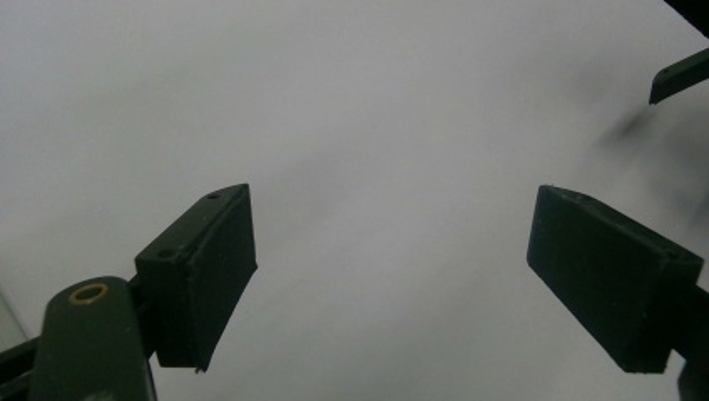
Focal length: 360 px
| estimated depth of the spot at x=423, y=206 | 0.22 meters |
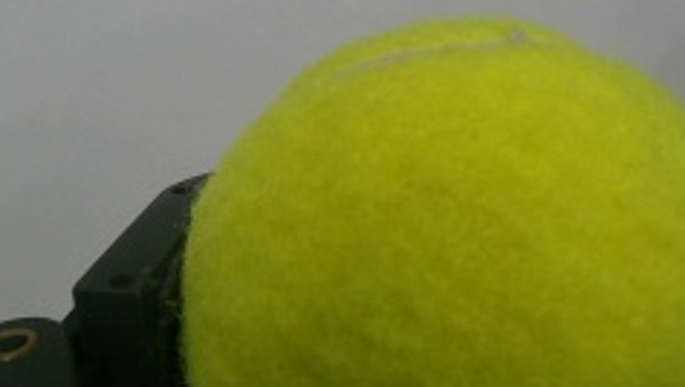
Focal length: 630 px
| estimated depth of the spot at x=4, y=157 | 0.21 meters |
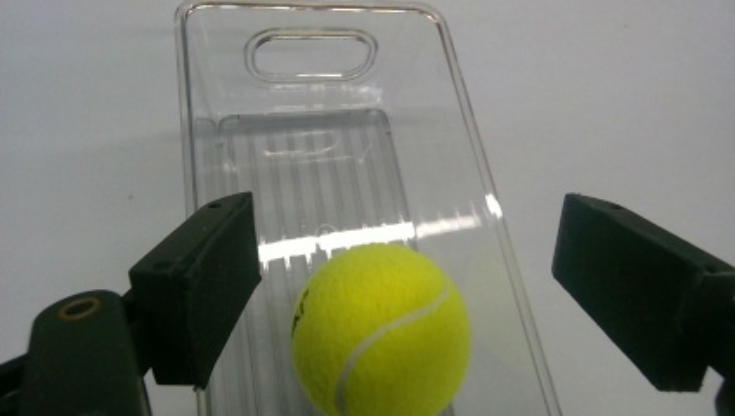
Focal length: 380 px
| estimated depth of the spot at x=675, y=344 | 0.07 meters |
